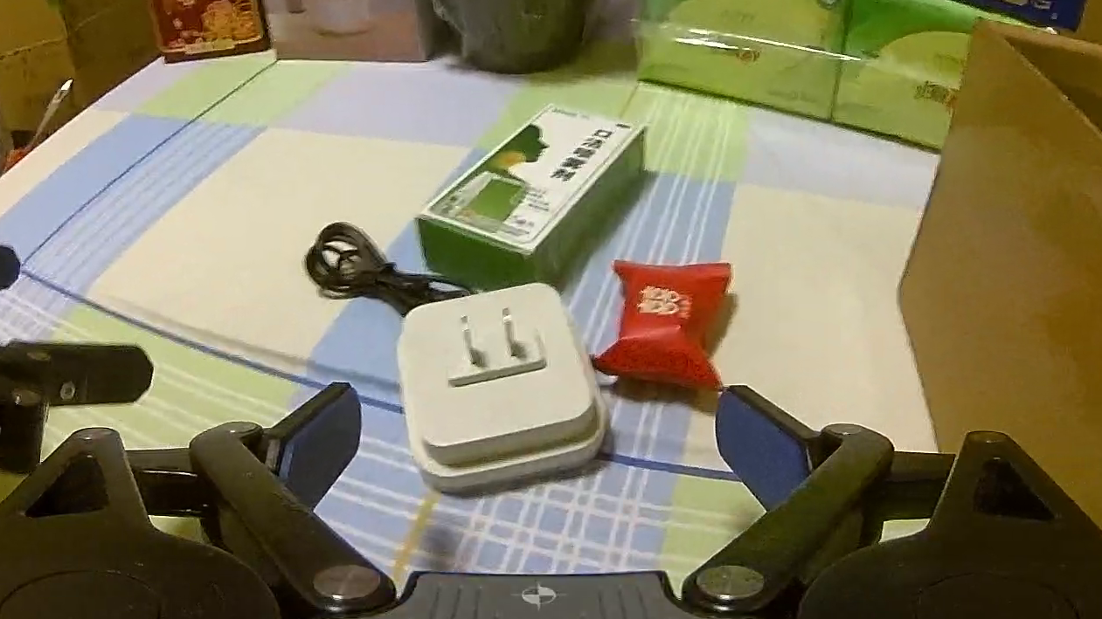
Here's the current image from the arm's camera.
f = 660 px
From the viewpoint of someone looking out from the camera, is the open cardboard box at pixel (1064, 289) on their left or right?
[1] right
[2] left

1

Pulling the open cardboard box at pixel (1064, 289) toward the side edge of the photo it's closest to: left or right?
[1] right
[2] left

1

